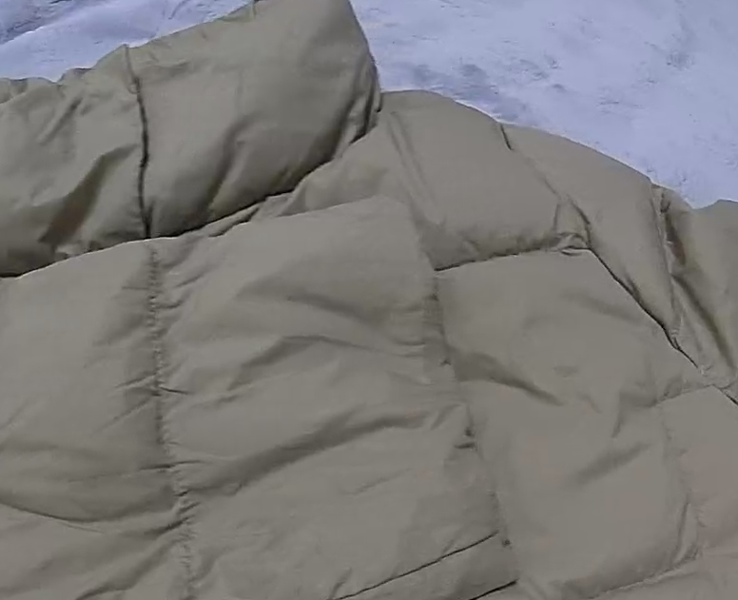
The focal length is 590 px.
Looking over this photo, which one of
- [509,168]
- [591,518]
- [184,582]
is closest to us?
[184,582]

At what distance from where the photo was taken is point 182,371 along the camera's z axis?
0.167 meters

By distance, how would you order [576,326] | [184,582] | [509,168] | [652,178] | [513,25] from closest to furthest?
[184,582] → [576,326] → [509,168] → [652,178] → [513,25]

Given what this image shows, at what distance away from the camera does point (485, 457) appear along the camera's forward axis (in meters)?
0.177

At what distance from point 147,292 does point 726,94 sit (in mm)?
438

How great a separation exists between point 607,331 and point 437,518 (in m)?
0.094

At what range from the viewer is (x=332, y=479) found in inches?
6.47

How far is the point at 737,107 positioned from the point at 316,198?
1.183 feet

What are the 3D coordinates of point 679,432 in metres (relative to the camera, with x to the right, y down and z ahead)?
(0.109, 0.039, 0.181)

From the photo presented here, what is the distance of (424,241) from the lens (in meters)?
0.214

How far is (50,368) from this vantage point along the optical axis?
0.156 m

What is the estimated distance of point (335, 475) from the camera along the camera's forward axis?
0.541 ft

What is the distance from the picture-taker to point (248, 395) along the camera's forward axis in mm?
170

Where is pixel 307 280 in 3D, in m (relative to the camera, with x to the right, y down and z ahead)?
(-0.019, -0.006, 0.181)

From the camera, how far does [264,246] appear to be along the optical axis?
190mm

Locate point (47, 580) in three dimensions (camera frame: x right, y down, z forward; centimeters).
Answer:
(-8.8, 7.4, 13.0)

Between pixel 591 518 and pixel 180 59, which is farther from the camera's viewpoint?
pixel 180 59

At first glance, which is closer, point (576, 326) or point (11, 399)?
point (11, 399)

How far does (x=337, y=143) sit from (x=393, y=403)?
10.5 cm

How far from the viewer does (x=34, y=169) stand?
0.191 meters

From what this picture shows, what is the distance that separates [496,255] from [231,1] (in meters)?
0.263

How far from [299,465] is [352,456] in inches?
0.63

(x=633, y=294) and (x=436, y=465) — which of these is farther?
(x=633, y=294)
